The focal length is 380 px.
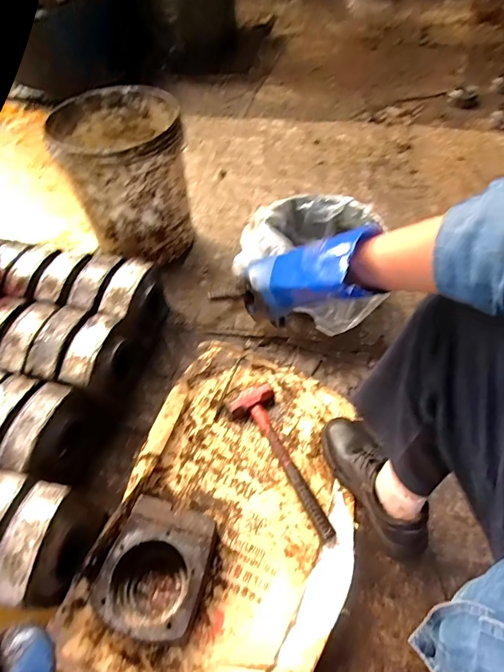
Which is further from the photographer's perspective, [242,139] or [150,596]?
[242,139]

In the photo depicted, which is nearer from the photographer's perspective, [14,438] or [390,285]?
[390,285]

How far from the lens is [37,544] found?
0.532 meters

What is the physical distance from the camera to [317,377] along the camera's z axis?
0.867 metres

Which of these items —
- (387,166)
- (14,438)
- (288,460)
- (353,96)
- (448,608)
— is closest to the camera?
(448,608)

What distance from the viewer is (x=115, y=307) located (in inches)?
30.60

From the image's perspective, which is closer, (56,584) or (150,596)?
(56,584)

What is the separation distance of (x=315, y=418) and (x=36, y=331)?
57.7 centimetres

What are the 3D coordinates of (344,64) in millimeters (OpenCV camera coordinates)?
(340, -998, 1408)

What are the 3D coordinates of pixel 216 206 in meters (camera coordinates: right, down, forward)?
(-0.106, -0.393, 1.162)

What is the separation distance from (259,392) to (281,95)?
3.854 feet

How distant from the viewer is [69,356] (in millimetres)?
711

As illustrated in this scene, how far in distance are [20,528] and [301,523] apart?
0.448 m

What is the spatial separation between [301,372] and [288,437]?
148mm

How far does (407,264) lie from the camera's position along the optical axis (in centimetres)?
37.1

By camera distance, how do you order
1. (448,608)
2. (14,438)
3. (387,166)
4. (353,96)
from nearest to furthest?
(448,608) < (14,438) < (387,166) < (353,96)

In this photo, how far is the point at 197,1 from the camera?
4.583 ft

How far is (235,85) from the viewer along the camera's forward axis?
58.25 inches

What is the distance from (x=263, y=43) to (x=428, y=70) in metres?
0.794

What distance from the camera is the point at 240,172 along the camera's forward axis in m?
1.238

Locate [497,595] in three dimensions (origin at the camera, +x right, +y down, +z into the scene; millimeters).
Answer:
(206, 218, 322)

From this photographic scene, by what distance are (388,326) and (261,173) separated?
653mm

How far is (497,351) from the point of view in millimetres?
373
